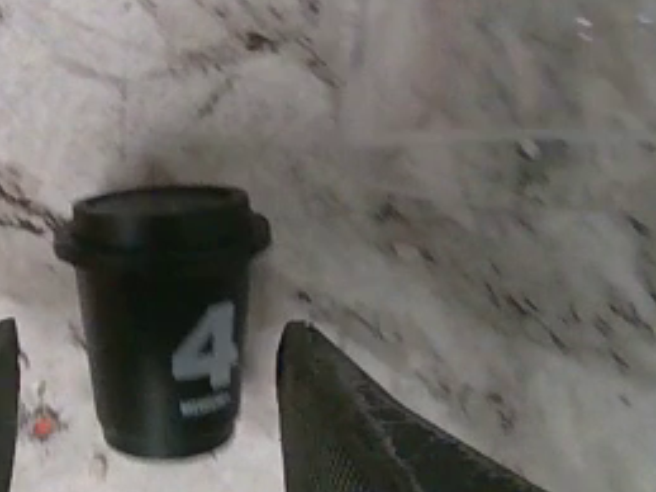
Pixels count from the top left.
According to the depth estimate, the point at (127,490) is seven inches from the camera.
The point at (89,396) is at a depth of seven inches.
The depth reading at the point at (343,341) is eight inches.
